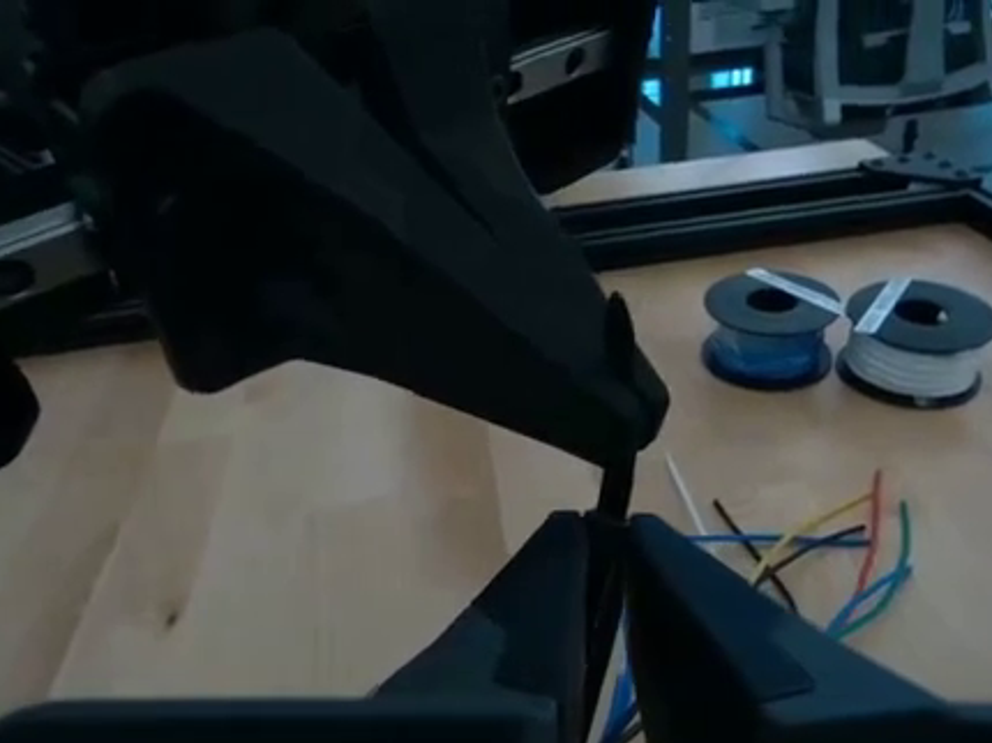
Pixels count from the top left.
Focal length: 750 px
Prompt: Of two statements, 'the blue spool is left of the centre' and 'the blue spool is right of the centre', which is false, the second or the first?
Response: the first

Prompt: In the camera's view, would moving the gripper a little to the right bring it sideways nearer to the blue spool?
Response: yes

